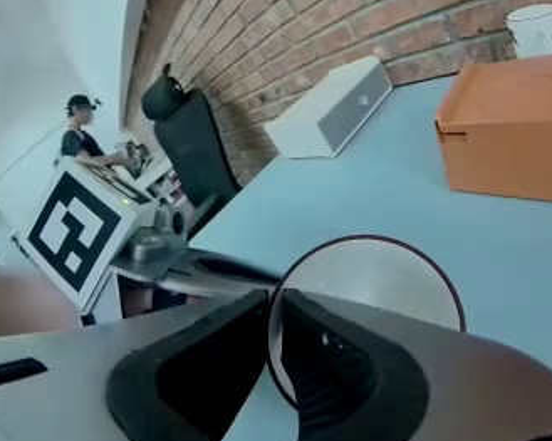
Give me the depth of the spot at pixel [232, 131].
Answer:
Approximately 114.4 centimetres.
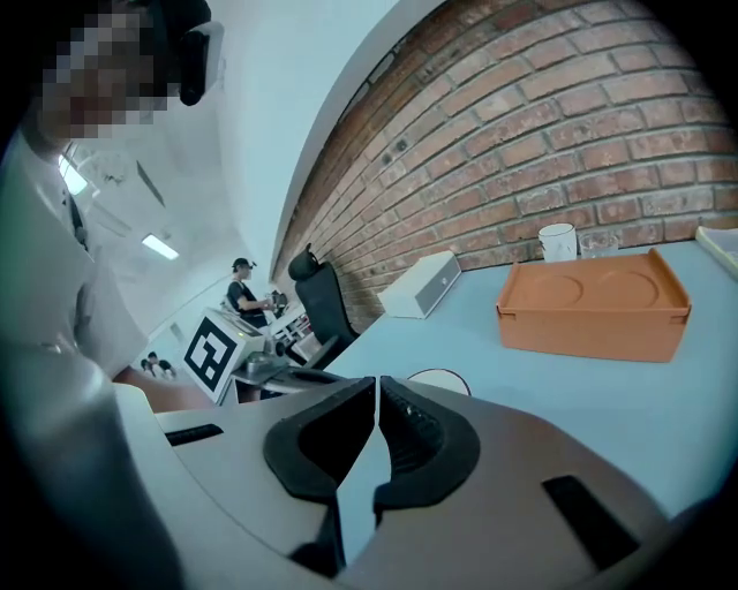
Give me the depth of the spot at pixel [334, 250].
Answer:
Approximately 104.7 centimetres.
